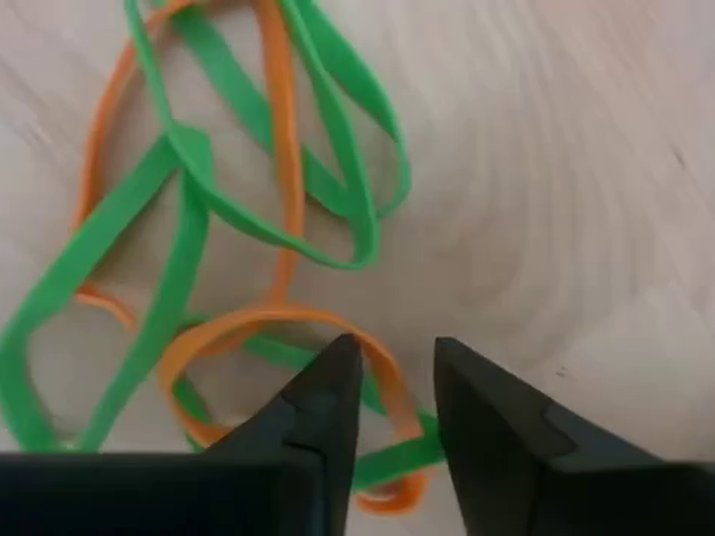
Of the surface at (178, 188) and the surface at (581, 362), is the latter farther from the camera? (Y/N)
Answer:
Y
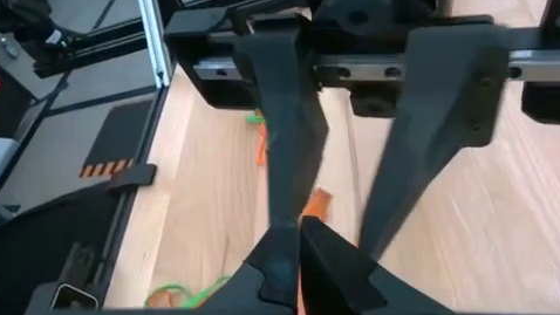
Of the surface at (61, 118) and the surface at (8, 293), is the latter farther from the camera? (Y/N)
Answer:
N
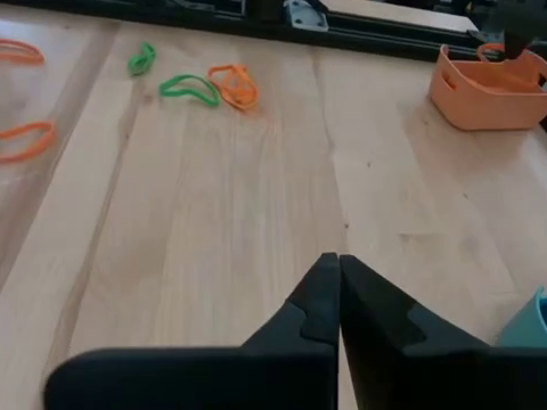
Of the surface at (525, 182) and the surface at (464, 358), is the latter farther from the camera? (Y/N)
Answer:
N
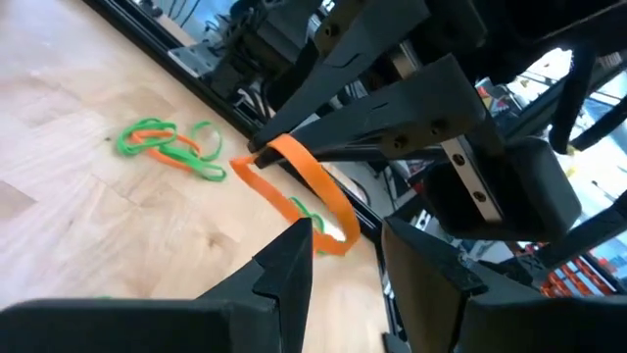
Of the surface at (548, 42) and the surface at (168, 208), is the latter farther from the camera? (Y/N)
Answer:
Y
